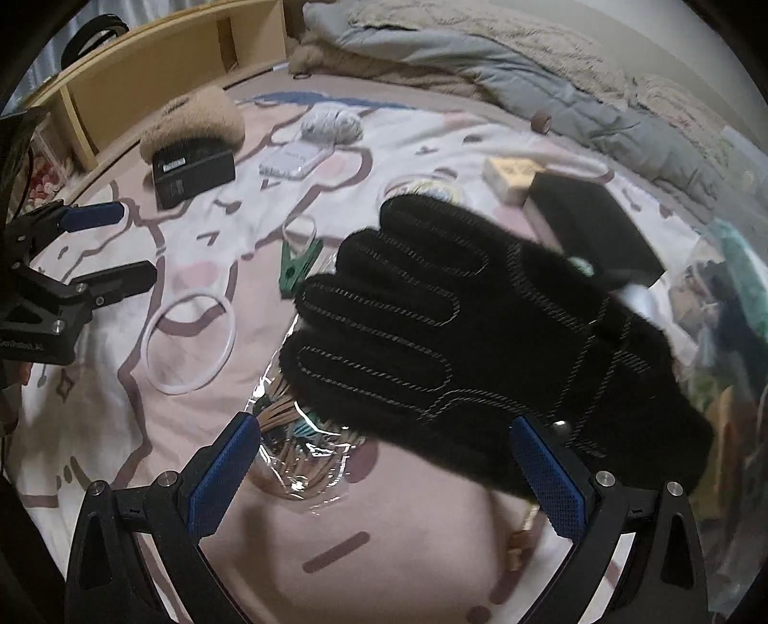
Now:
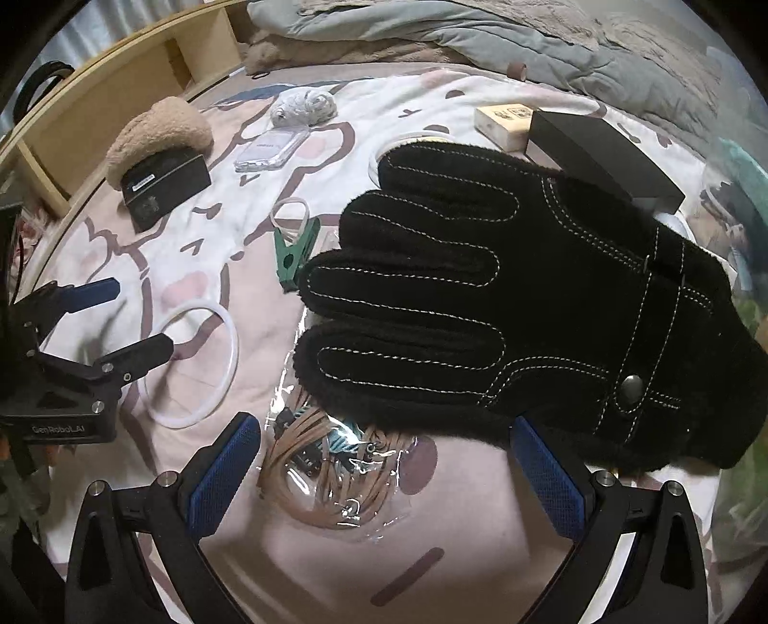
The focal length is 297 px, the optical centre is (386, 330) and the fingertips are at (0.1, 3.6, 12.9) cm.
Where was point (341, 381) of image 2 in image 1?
[315, 379]
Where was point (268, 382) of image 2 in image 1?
[254, 370]
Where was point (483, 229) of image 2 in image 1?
[451, 278]
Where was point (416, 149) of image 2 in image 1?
[413, 201]
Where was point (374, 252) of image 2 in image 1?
[359, 281]
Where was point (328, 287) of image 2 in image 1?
[317, 303]
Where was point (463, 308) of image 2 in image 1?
[422, 339]
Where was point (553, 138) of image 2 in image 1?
[547, 201]
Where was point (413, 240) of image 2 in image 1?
[392, 277]
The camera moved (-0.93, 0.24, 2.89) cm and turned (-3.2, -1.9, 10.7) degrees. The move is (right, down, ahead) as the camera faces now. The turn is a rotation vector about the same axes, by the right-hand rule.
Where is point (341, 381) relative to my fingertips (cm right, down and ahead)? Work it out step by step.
Same point in image 1: (315, 379)
Lens distortion: small
Without the rotation = (315, 379) rotated by (3.2, 1.9, -10.7) degrees = (334, 373)
Parallax in y = 373 - 381 = -8 px, too small to triangulate
Estimated depth: about 10.6 cm
Right of the camera = (x - centre x) * depth / focal length = (341 - 386) * 10.6 / 297 = -1.6 cm
Down from the camera = (y - centre y) * depth / focal length = (381 - 330) * 10.6 / 297 = 1.8 cm
From the fingertips = (right, down, depth) - fingertips = (-1.6, 1.8, 10.6) - (0.1, 3.6, 12.9) = (-1.7, -1.8, -2.3) cm
Between the fingers? no
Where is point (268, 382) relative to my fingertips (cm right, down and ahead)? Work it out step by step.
Same point in image 1: (254, 370)
Lens distortion: small
Without the rotation = (254, 370) rotated by (3.2, 1.9, -10.7) degrees = (275, 375)
Parallax in x = 275 - 268 = 7 px, too small to triangulate
Estimated depth: about 13.8 cm
Right of the camera: about -5.9 cm
Down from the camera: about 2.6 cm
From the fingertips = (right, down, depth) - fingertips = (-5.9, 2.6, 13.8) - (0.1, 3.6, 12.9) = (-6.0, -1.0, 0.9) cm
Between the fingers? no
